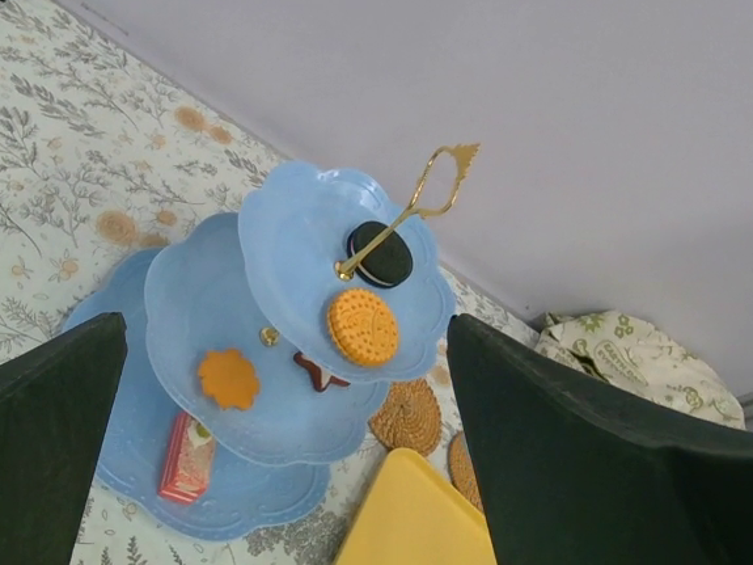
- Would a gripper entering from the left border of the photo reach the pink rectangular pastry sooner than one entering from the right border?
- yes
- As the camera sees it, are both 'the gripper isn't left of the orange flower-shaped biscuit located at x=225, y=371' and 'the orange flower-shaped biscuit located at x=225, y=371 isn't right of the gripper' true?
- yes
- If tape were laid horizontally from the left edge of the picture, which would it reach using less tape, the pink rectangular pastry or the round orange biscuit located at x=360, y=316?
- the pink rectangular pastry
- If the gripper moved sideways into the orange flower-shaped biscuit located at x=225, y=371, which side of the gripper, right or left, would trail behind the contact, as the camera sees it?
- right
